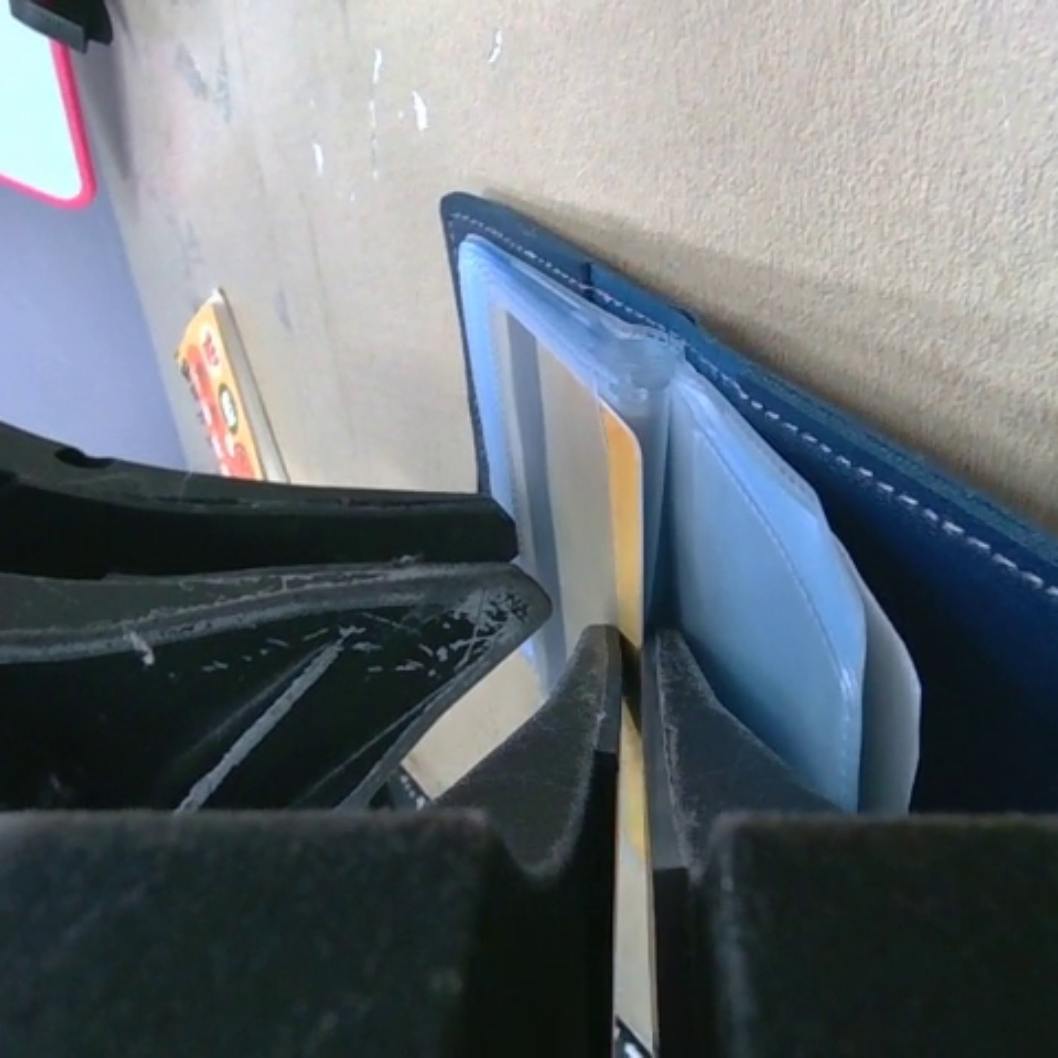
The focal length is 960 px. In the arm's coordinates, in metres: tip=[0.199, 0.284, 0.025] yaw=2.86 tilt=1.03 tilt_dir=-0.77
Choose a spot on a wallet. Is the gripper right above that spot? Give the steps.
Wallet: at (902, 574)
Going straight down, the gripper lands at: (721, 609)
Error right in the image ≈ 0.042 m
Error up in the image ≈ 0.029 m
Image right, in the arm's axes = (cos(yaw), sin(yaw)) = (cos(2.86), sin(2.86)) = (-0.961, 0.278)
Image up, in the arm's axes = (-sin(yaw), cos(yaw)) = (-0.278, -0.961)
Move = error right × image right + error up × image up = 0.042 × (-0.961, 0.278) + 0.029 × (-0.278, -0.961) = (-0.048, -0.016) m
New position = tip + move = (0.199, 0.284) + (-0.048, -0.016) = (0.151, 0.268) m
Length of the move = √((-0.048)² + (-0.016)²) = 0.051 m
Lined up (within 0.02 m)? 0.051 ≥ 0.02, so no
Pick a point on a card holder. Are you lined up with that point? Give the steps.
Card holder: at (1050, 651)
Going straight down, the gripper lands at: (721, 609)
Error right in the image ≈ 0.061 m
Error up in the image ≈ 0.028 m (measured parallel to the ground, though from here the point appears below the landing spot)
Image right, in the arm's axes = (cos(yaw), sin(yaw)) = (cos(2.86), sin(2.86)) = (-0.961, 0.278)
Image up, in the arm's axes = (-sin(yaw), cos(yaw)) = (-0.278, -0.961)
Move = error right × image right + error up × image up = 0.061 × (-0.961, 0.278) + 0.028 × (-0.278, -0.961) = (-0.066, -0.010) m
New position = tip + move = (0.199, 0.284) + (-0.066, -0.010) = (0.133, 0.274) m
Length of the move = √((-0.066)² + (-0.010)²) = 0.067 m
Lined up (within 0.02 m)? 0.067 ≥ 0.02, so no
